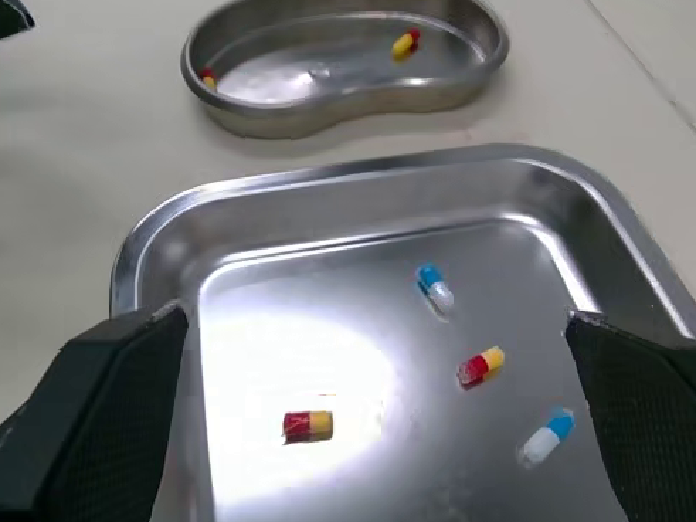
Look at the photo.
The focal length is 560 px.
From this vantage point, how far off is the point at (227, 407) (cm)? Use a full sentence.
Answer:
The distance between the lens and the point at (227, 407) is 20.6cm.
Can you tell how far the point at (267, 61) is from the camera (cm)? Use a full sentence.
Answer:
In camera coordinates, the point at (267, 61) has a depth of 34.0cm.
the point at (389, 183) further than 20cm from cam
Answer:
Yes
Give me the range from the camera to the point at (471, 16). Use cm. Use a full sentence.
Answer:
The point at (471, 16) appears at a camera distance of 35.0cm.
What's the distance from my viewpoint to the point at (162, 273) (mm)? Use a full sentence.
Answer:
The point at (162, 273) has a depth from the camera of 225mm.
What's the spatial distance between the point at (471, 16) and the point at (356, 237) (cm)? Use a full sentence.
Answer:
The Euclidean distance from the point at (471, 16) to the point at (356, 237) measures 18.4cm.
